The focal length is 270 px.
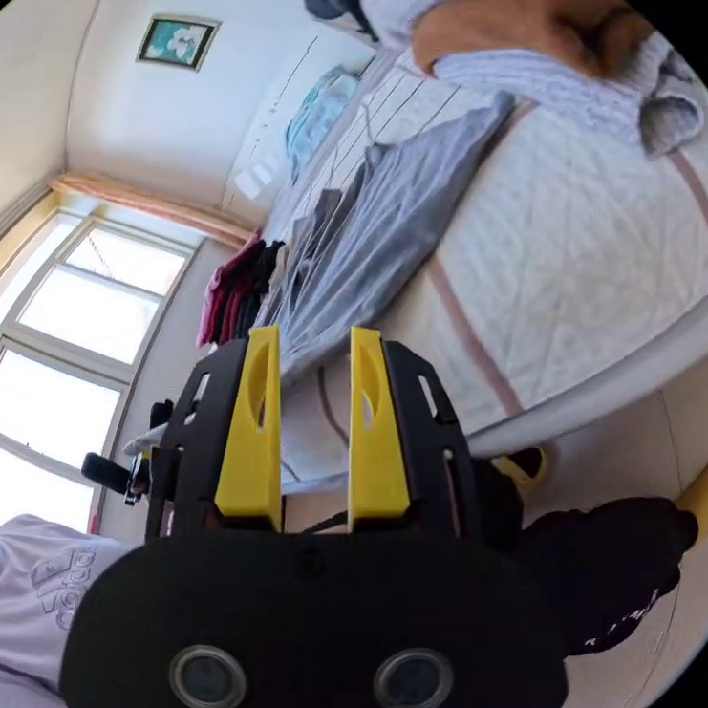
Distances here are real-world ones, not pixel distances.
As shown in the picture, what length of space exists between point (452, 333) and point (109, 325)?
273.5 cm

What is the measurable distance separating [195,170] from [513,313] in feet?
10.867

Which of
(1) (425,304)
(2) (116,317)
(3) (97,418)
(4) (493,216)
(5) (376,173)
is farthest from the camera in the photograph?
(2) (116,317)

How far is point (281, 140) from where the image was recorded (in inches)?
79.43

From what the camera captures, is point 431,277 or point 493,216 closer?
point 493,216

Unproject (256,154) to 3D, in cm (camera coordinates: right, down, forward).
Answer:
(-89.9, -199.8, 211.2)

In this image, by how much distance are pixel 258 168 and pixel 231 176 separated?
32.3 cm

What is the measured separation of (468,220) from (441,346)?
4.86 inches

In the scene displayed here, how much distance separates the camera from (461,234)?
231mm

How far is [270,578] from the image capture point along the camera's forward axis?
0.038 meters

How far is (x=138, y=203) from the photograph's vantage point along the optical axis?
6.418 ft

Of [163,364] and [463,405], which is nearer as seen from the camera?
[463,405]

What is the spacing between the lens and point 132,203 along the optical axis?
1.926 m

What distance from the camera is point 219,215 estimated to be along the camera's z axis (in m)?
2.471

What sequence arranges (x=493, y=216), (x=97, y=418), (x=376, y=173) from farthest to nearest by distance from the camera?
(x=97, y=418) > (x=376, y=173) > (x=493, y=216)

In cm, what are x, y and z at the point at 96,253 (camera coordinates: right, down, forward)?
(-268.6, -112.5, 186.5)

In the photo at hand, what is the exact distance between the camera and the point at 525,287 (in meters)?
0.176

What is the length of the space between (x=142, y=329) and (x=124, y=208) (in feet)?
4.819

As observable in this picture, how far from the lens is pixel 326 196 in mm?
608

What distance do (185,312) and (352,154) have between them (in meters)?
1.995

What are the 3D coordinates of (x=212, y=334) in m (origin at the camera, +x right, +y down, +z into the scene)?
(-0.544, -0.079, 0.936)

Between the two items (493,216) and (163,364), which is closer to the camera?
(493,216)

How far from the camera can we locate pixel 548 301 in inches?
6.41
